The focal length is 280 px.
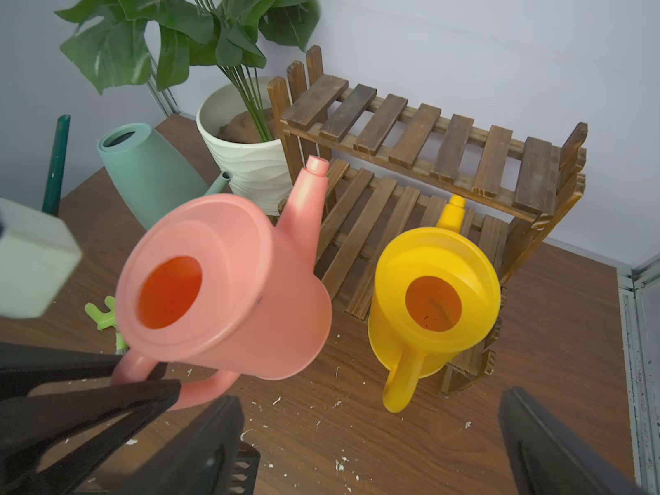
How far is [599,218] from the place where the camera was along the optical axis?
0.459m

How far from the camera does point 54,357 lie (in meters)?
0.152

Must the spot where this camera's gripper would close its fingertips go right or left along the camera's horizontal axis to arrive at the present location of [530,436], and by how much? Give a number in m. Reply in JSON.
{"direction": "right", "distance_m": 0.044}

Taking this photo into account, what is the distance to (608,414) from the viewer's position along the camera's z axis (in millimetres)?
352

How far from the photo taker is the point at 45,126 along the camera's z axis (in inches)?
25.41

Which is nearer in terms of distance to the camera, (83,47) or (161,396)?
(161,396)

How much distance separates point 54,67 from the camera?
0.631 meters

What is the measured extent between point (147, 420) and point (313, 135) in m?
0.266

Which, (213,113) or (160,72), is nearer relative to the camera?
(160,72)

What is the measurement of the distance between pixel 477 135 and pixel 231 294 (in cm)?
30.0

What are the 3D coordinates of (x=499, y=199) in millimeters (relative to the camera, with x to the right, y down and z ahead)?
(159, -42, 243)

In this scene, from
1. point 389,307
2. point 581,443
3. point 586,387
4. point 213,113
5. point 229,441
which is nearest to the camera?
point 581,443

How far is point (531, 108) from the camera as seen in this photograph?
1.294ft

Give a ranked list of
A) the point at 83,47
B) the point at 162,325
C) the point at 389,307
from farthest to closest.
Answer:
the point at 83,47 → the point at 389,307 → the point at 162,325

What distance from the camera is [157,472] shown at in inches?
2.75

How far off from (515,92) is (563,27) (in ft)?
0.278

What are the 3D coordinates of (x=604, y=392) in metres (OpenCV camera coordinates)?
(0.410, 0.203, 0.367)

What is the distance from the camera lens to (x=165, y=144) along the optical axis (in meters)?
0.504

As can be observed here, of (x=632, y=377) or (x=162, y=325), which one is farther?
(x=632, y=377)

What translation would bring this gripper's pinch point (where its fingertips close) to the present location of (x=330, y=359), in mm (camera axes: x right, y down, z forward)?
(-8, 115, 350)

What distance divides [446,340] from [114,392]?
19.2 centimetres

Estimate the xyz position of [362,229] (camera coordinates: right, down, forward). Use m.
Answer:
(0.047, -0.023, 0.373)

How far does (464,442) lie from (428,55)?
53.4 centimetres

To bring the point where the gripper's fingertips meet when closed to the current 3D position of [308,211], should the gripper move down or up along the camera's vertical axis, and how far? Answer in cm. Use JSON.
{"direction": "up", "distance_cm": 7.6}

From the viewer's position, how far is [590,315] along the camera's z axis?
0.426m

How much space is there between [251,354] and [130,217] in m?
0.603

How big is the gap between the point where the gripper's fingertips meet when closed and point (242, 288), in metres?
0.087
